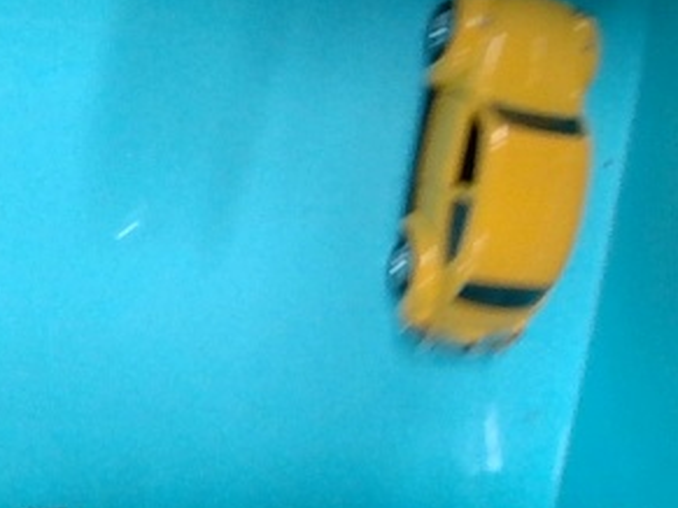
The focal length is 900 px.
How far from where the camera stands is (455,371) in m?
0.29

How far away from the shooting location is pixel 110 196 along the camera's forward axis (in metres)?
0.25

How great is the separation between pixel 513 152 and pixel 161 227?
0.327 feet

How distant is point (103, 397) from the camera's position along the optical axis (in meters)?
0.26

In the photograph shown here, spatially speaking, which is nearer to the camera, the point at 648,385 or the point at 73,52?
the point at 73,52

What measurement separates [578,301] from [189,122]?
0.462 ft

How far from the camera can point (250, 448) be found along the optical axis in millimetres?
276

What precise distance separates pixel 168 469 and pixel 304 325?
0.06m

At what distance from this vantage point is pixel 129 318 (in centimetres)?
25.8

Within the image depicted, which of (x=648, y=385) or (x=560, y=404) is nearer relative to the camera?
(x=648, y=385)

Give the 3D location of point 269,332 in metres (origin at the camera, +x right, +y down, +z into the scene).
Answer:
(-0.020, 0.023, 0.270)

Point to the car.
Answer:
[495,161]

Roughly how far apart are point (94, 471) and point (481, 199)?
0.13 meters

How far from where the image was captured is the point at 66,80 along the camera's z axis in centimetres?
24.0

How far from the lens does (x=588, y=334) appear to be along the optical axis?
302mm

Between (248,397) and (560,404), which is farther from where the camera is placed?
(560,404)

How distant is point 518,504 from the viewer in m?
0.31

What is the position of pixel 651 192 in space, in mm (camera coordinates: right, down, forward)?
(100, -20, 283)
